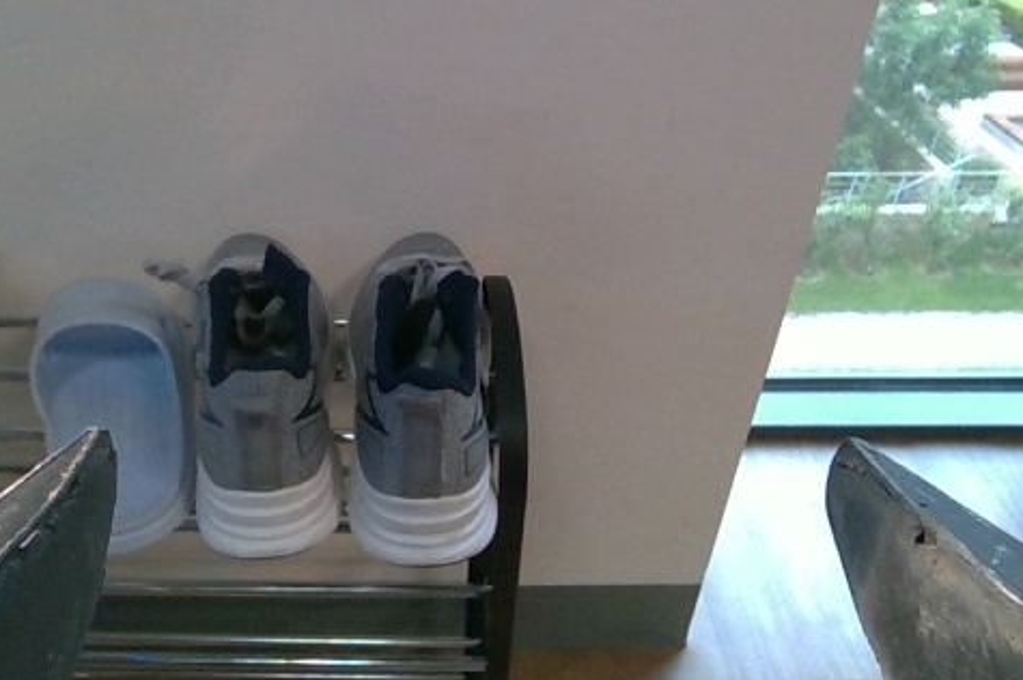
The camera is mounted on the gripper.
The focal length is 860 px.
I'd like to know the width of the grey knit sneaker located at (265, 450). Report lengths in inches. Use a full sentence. To fit around the grey knit sneaker located at (265, 450), the fingers should spread 2.8 inches.
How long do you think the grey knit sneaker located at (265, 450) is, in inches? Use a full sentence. The longest visible dimension of the grey knit sneaker located at (265, 450) is 7.7 inches.
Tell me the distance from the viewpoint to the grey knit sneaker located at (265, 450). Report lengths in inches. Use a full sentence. The grey knit sneaker located at (265, 450) sits 19.9 inches from the camera.
